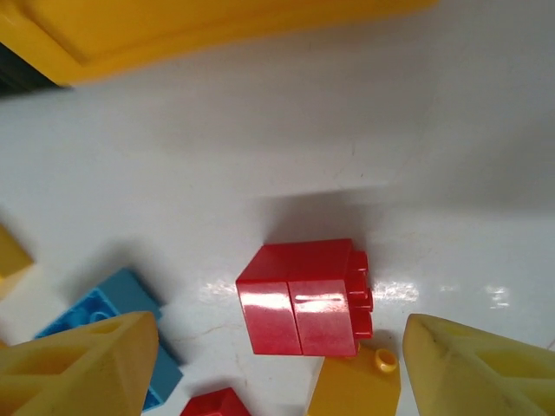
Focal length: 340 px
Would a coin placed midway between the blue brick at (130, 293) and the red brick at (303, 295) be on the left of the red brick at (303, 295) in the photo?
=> yes
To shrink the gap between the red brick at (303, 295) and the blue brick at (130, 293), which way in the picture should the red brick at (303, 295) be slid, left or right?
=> left
